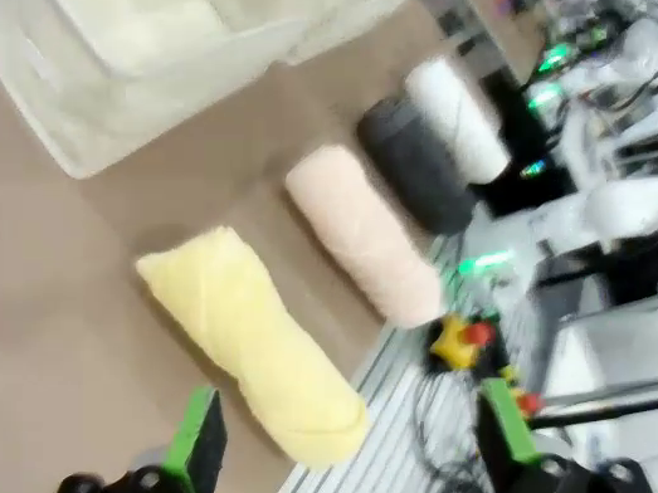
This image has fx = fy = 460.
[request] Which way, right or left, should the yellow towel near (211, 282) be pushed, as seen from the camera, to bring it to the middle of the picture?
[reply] right
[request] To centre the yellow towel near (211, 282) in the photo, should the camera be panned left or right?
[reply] left
